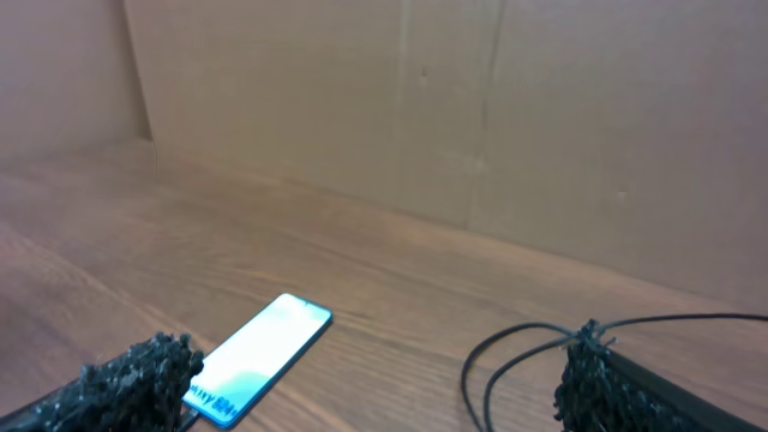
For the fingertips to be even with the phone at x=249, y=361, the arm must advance 21.1 centimetres.
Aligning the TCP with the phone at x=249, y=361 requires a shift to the left.
